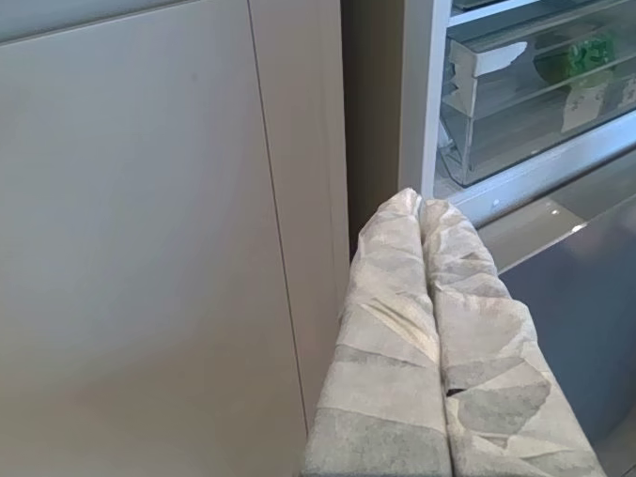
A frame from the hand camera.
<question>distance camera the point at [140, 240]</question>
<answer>about 0.458m</answer>
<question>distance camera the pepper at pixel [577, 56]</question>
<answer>about 0.593m</answer>
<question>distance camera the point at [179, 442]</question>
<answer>about 0.618m</answer>
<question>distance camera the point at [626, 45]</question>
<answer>about 0.636m</answer>
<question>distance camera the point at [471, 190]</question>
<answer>about 0.604m</answer>
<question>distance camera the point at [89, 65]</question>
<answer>about 0.372m</answer>
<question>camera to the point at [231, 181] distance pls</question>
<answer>about 0.471m</answer>
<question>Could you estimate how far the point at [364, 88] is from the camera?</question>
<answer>about 0.508m</answer>
